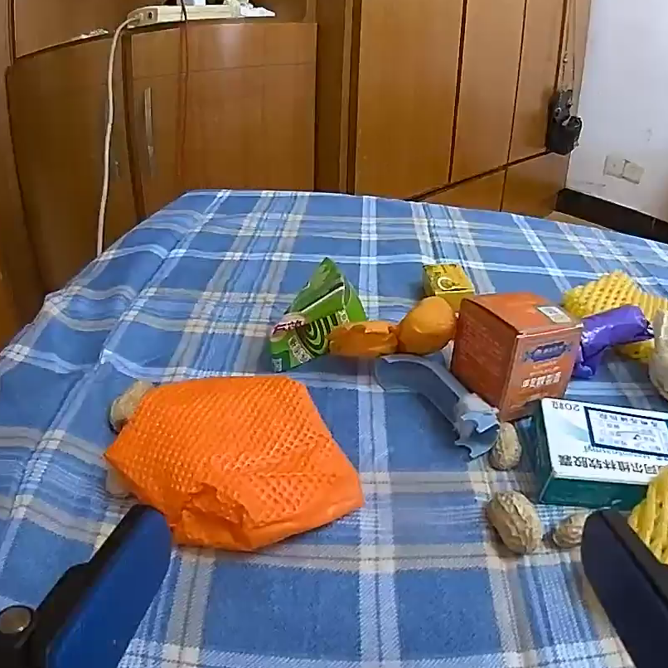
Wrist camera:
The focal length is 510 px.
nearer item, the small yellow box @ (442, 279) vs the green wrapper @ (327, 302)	The green wrapper
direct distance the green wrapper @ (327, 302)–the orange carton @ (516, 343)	3.6 inches
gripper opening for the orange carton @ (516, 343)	2.3 inches
